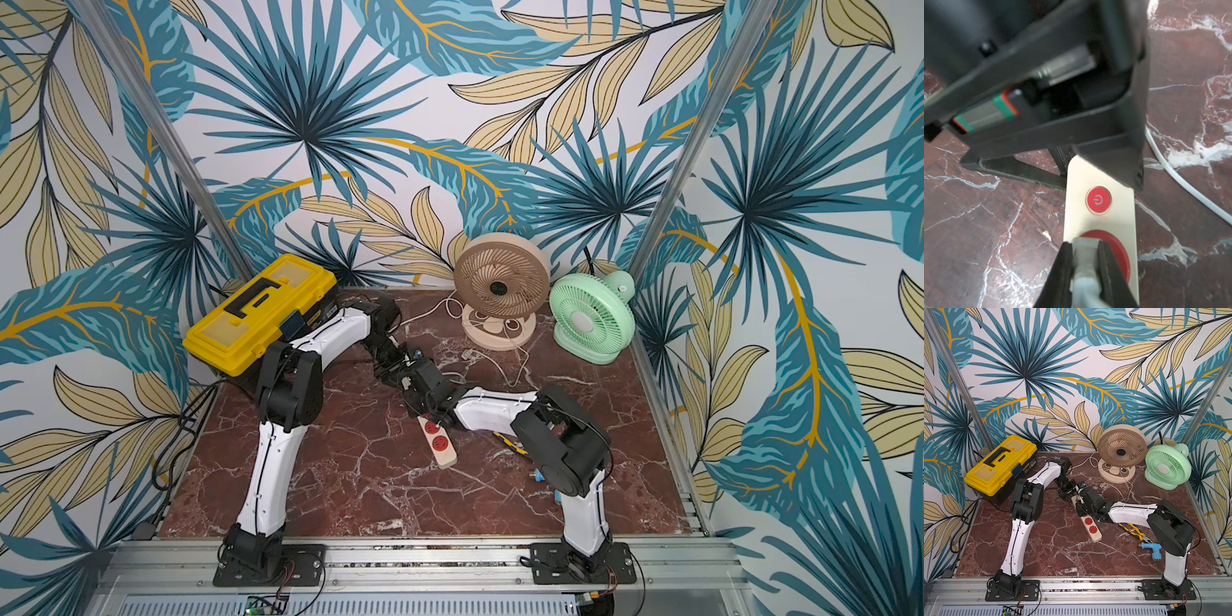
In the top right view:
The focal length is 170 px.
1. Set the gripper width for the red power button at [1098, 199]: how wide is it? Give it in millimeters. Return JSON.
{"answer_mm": 17}
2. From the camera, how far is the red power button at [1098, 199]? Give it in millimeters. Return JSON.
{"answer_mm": 115}
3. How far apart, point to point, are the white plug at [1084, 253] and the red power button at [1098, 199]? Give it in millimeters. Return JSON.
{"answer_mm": 37}
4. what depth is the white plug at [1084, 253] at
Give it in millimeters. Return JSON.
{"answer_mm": 83}
